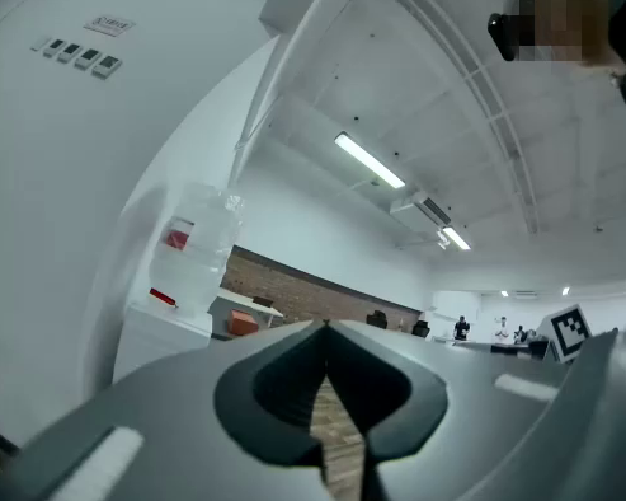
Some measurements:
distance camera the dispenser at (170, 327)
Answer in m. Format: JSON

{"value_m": 0.5}

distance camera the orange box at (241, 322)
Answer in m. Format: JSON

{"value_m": 0.9}

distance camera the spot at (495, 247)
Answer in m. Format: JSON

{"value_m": 3.3}

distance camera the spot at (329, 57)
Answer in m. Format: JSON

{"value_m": 1.4}

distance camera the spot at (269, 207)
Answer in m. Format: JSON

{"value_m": 2.8}

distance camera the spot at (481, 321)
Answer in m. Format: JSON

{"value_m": 4.5}

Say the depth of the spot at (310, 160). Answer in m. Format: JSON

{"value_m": 2.8}

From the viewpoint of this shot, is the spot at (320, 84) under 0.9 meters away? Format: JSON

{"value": false}

